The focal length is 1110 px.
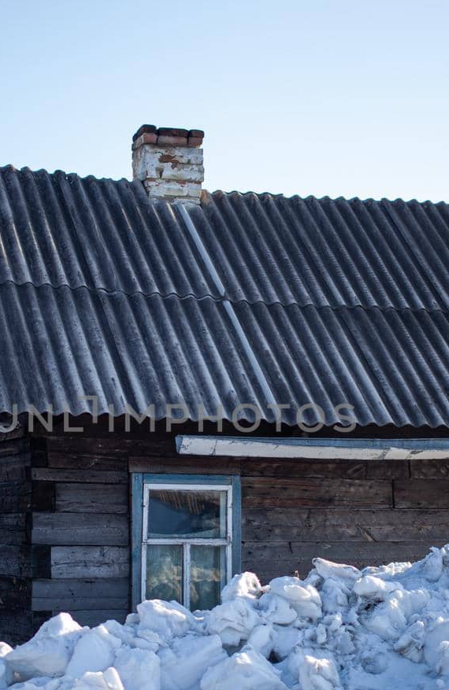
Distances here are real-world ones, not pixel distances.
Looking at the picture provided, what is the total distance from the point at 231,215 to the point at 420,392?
3.43 metres

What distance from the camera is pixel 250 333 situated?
10.7m

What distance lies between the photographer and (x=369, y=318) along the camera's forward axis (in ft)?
37.7

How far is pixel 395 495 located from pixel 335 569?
9.46 ft

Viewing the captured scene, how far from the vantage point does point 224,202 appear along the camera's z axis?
1297 cm

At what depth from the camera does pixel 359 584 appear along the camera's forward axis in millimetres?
7369

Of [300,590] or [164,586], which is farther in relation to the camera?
[164,586]

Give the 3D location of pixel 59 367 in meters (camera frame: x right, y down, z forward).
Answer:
(-1.40, 0.19, 9.38)

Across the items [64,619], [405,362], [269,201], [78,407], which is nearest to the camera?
[64,619]

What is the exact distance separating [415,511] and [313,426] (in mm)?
1490

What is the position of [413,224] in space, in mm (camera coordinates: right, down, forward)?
(2279, -1445, 13623)

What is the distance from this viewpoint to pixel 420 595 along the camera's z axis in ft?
23.8

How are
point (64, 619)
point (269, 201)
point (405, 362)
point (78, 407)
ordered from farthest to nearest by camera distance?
1. point (269, 201)
2. point (405, 362)
3. point (78, 407)
4. point (64, 619)

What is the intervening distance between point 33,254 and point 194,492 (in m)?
2.91

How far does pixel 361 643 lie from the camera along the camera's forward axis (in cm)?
702

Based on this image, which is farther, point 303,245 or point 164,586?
point 303,245

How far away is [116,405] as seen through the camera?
9.12 meters

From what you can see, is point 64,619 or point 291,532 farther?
point 291,532

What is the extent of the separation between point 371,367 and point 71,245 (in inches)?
127

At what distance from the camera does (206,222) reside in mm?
12394

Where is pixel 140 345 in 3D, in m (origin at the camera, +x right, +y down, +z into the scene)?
(-0.76, 0.00, 10.02)

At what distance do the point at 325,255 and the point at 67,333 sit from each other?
3.73 metres

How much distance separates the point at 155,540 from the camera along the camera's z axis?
9397mm
